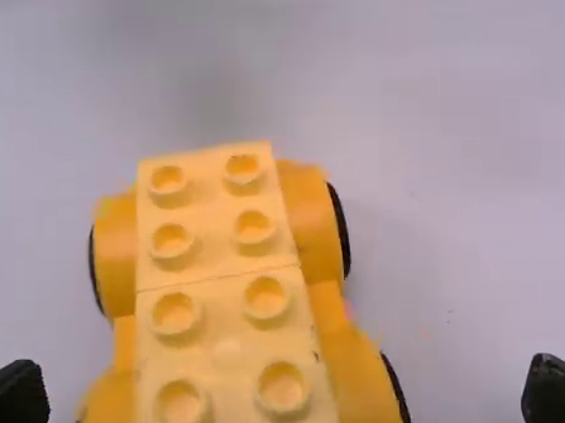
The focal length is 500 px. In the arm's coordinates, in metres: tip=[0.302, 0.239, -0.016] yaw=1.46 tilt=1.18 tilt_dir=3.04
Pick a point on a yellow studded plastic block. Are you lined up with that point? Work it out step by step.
Yellow studded plastic block: pixel (236, 419)
Spot straight below the gripper: (283, 385)
Error right in the image ≈ -0.007 m
Error up in the image ≈ -0.011 m
Image right, in the arm's axes = (cos(yaw), sin(yaw)) = (cos(1.46), sin(1.46)) = (0.111, 0.994)
Image up, in the arm's axes = (-sin(yaw), cos(yaw)) = (-0.994, 0.111)
Move = error right × image right + error up × image up = -0.007 × (0.111, 0.994) + (-0.011) × (-0.994, 0.111) = (0.010, -0.008) m
Target = tip + move = (0.302, 0.239) + (0.010, -0.008) = (0.312, 0.231) m
Distance to move = √(0.010² + (-0.008)²) = 0.013 m
Lined up (within 0.02 m)? 0.013 < 0.02, so yes
